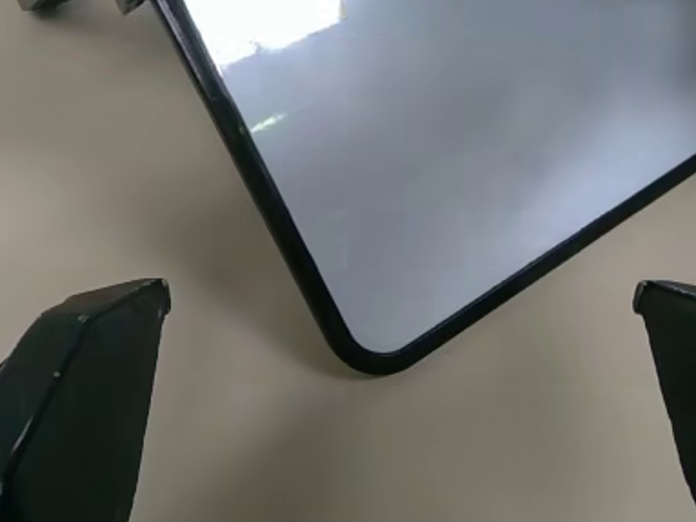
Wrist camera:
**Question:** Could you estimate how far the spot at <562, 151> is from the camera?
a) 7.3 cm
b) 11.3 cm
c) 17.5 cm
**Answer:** c)

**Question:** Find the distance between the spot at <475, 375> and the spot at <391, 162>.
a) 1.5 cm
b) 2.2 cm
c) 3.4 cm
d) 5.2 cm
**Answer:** d)

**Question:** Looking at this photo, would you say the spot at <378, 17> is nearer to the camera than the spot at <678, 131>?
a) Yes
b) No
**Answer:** a)

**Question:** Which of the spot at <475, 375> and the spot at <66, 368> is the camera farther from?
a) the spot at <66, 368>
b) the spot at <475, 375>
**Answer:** b)

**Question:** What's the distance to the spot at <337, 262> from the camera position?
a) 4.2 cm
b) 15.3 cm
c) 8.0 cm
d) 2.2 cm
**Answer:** b)

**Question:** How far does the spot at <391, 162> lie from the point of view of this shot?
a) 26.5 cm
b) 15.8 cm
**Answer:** b)

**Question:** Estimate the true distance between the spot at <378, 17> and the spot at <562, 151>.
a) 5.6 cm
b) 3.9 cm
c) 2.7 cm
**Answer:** a)

